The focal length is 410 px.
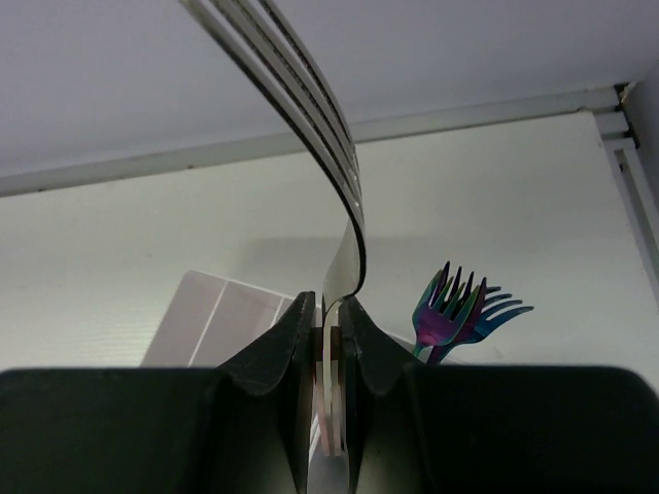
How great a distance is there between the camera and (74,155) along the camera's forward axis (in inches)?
17.71

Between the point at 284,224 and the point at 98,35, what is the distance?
8.26 inches

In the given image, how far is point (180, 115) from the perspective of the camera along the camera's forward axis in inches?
15.64

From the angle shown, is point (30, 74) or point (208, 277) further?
point (30, 74)

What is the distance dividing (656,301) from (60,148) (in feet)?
1.918

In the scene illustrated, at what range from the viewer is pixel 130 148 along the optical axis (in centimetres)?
44.4

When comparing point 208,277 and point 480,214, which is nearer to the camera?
point 208,277

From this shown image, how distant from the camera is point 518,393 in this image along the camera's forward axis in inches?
1.27

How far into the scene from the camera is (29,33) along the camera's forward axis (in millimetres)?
297

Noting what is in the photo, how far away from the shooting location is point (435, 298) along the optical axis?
0.661ft

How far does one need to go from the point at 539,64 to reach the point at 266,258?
0.302m

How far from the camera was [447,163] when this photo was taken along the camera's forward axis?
38.0 centimetres

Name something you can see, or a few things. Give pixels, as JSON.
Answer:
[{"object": "silver fork", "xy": [300, 93]}]

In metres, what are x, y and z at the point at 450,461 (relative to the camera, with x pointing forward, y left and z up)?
(0.029, -0.009, -0.016)

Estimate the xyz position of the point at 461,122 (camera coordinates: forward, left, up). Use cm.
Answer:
(40.0, -13.5, 12.1)

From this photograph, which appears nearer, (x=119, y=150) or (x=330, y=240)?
(x=330, y=240)

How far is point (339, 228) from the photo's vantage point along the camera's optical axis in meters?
0.376

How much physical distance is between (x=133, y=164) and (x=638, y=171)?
50.4 cm
